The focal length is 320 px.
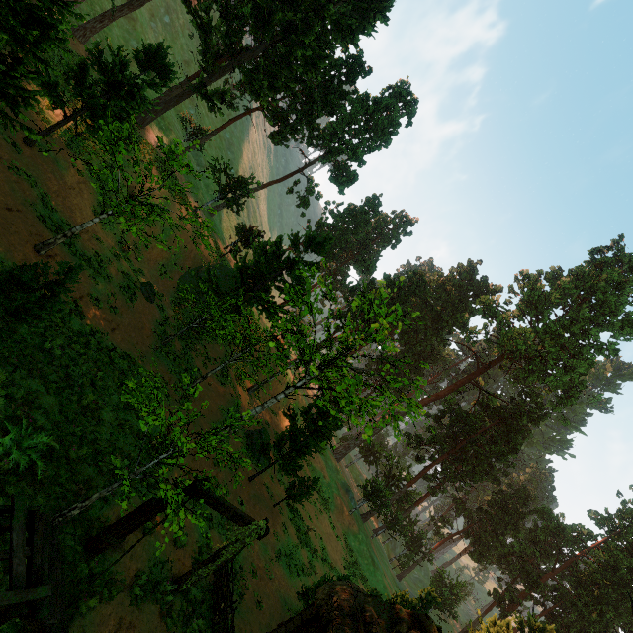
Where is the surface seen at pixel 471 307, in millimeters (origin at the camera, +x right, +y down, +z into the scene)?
(26471, -1607, 54125)

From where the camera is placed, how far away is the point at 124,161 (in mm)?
24578

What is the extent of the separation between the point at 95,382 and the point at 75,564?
6.19 m

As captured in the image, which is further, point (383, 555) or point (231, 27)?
point (383, 555)

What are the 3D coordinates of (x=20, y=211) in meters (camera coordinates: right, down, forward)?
(-12.72, -4.52, 13.59)

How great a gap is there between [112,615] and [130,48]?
50.6m

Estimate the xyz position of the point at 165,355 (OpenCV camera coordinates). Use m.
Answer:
(-9.38, 2.43, 19.69)

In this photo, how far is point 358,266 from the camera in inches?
2063

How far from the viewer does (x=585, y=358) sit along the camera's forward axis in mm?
42094

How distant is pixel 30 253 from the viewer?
1270 centimetres

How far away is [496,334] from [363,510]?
43.4m

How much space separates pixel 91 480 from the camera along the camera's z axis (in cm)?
973

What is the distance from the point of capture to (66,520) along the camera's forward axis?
7984mm

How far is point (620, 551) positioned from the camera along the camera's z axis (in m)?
42.2

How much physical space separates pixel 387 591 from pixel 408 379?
28766mm

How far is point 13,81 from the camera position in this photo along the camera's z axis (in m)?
8.33

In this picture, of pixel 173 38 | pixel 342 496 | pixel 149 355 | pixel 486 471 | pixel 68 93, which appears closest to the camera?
pixel 149 355

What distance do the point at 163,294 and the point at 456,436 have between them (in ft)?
137

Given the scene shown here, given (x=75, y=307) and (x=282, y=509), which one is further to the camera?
(x=282, y=509)

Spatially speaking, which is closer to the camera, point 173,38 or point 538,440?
point 173,38

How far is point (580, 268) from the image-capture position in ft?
143

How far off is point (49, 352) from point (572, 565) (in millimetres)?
64912

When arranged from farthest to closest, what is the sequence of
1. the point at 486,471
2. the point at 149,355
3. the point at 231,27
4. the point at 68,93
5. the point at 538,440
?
the point at 538,440 → the point at 486,471 → the point at 231,27 → the point at 68,93 → the point at 149,355
